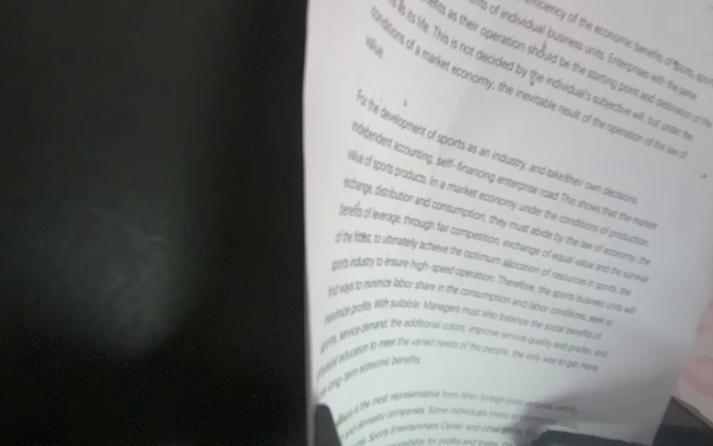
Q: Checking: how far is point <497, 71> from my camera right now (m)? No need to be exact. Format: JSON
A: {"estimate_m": 0.12}
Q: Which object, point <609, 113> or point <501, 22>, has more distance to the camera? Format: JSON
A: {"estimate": "point <609, 113>"}
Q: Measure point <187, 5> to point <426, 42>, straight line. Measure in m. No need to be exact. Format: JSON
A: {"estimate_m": 0.07}
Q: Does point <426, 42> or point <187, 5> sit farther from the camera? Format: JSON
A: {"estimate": "point <426, 42>"}
